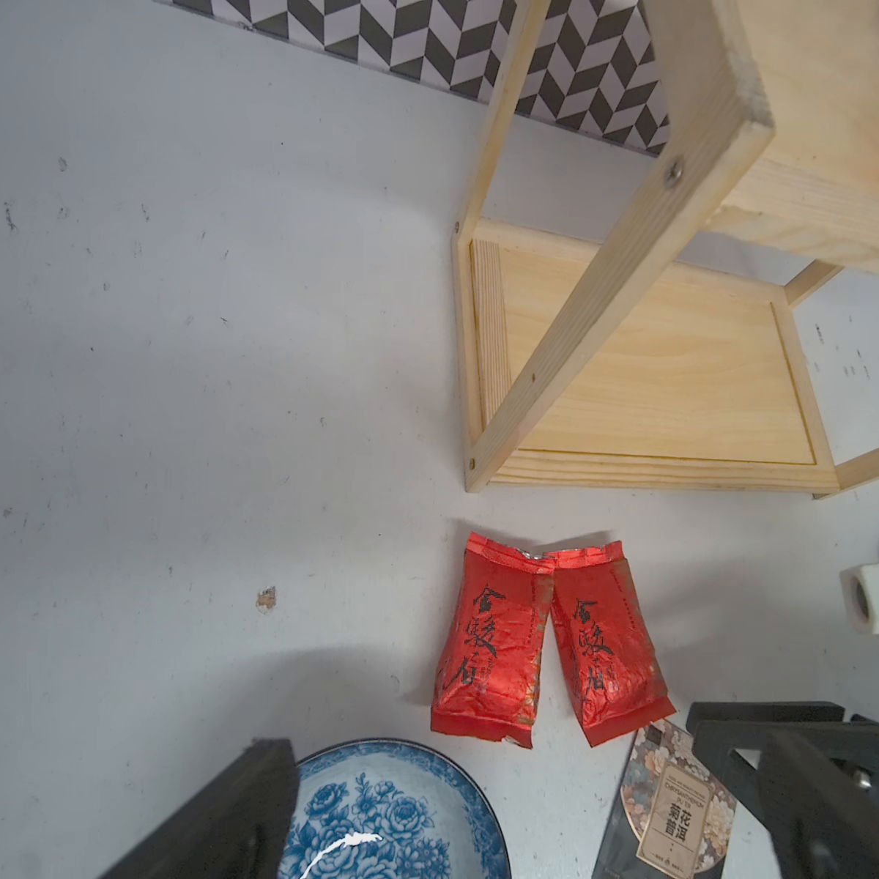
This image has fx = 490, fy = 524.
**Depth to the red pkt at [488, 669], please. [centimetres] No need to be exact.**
25 centimetres

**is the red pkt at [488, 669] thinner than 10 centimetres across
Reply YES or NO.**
YES

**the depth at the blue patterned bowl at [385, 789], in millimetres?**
231 millimetres

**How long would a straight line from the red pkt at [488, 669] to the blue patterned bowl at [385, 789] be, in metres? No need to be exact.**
0.07 metres

